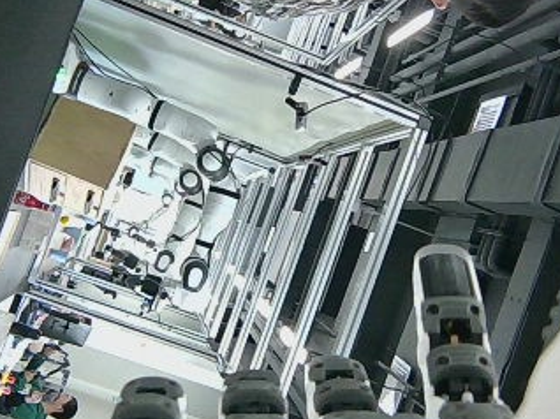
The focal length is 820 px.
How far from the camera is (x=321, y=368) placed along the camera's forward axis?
0.715 feet

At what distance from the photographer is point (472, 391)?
7.54 inches

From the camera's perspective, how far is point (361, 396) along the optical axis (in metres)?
0.199

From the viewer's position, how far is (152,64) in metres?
2.588

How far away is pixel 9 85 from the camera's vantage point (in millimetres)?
659

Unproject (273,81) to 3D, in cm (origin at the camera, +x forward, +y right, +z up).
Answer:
(233.7, -1.8, 36.6)

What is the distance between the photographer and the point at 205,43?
86.77 inches

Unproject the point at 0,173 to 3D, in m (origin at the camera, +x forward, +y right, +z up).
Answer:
(0.664, -0.227, 0.029)

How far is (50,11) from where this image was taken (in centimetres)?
65.9

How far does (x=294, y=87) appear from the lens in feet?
7.656

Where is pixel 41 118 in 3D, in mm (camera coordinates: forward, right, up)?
(668, -196, 74)

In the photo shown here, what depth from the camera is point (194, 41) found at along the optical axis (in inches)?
87.15
